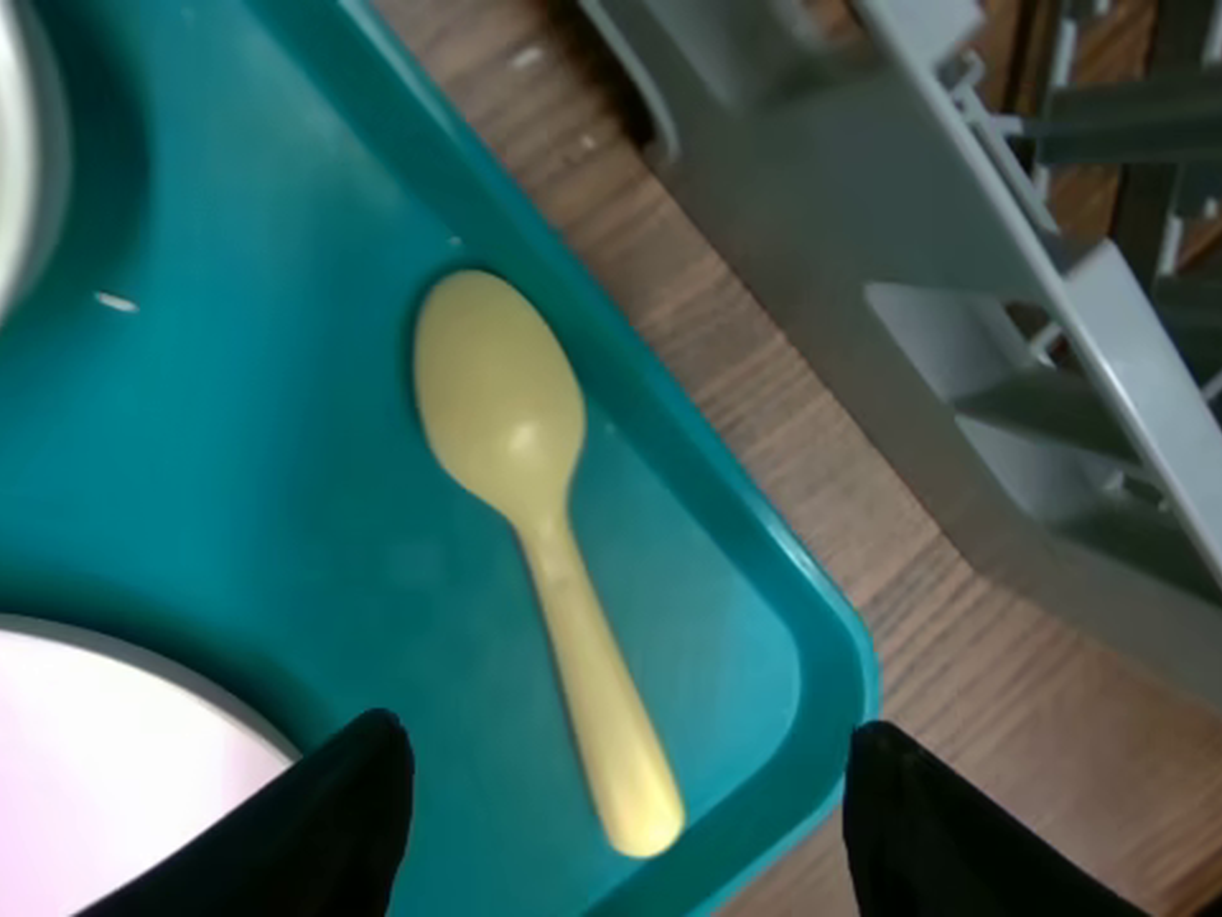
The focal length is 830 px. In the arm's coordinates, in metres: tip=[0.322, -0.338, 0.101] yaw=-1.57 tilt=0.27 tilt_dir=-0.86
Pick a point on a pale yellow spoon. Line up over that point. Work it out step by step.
Pale yellow spoon: at (495, 385)
Going straight down, the gripper lands at: (542, 495)
Error right in the image ≈ -0.009 m
Error up in the image ≈ 0.025 m
Image right, in the arm's axes = (cos(yaw), sin(yaw)) = (cos(-1.57), sin(-1.57)) = (0.001, -1.000)
Image up, in the arm's axes = (-sin(yaw), cos(yaw)) = (1.000, 0.001)
Move = error right * image right + error up * image up = -0.009 * (0.001, -1.000) + 0.025 * (1.000, 0.001) = (0.025, 0.009) m
Target = tip + move = (0.322, -0.338) + (0.025, 0.009) = (0.347, -0.329) m
Distance to move = sqrt(0.025^2 + 0.009^2) = 0.027 m
Lined up before moving (within 0.02 m)? 0.027 >= 0.02, so no
